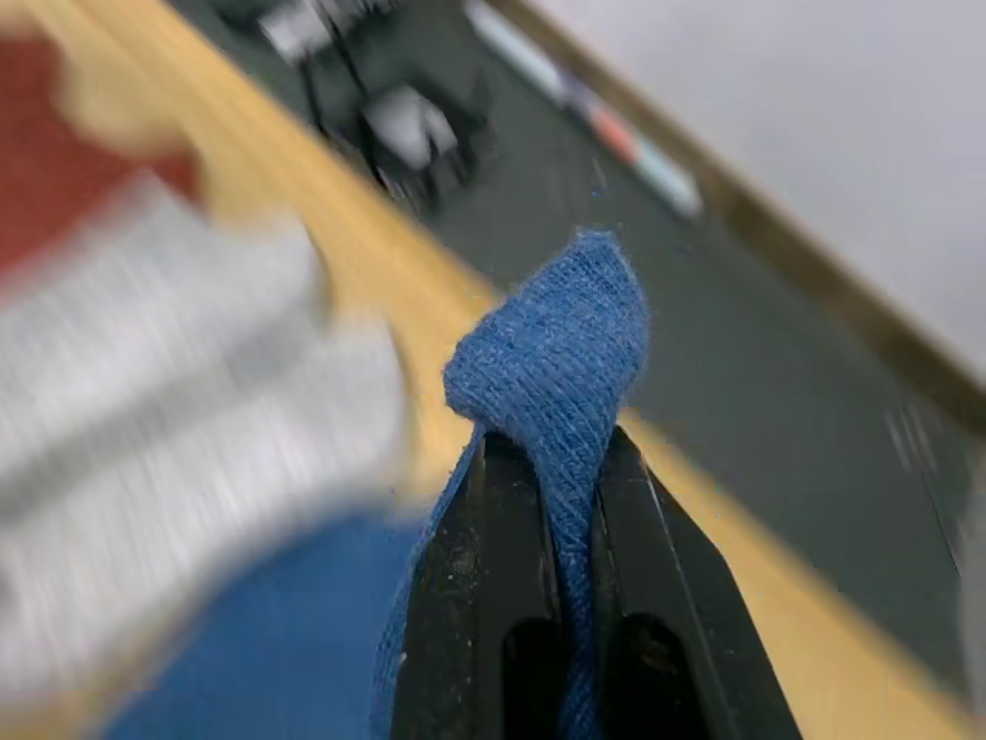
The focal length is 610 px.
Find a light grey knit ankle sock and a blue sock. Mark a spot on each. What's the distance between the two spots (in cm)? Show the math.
Light grey knit ankle sock: pixel (134, 543), depth ~ 20.3 cm
Blue sock: pixel (546, 369), depth ~ 7.8 cm
Offset across the image ~ 14.3 cm
Depth offset = 20.3 - 7.8 = 12.5 cm
Total distance = sqrt(offset across the image**2 + depth offset**2) = sqrt(14.3**2 + 12.5**2) = 19.0 cm
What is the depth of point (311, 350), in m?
0.24
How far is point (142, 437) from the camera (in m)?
0.22
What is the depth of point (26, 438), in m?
0.21
